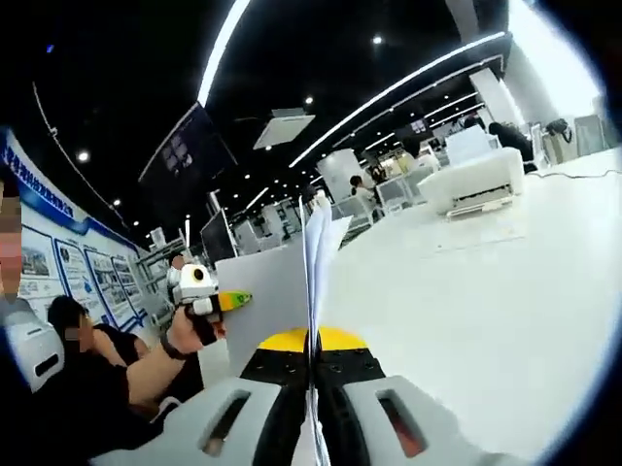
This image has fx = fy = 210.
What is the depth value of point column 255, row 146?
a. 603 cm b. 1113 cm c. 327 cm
c.
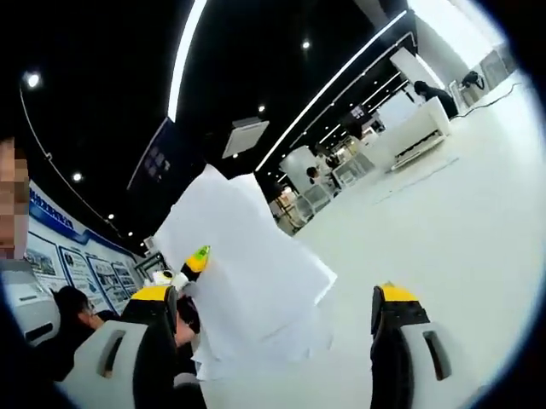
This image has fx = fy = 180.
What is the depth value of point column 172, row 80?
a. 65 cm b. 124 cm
b.
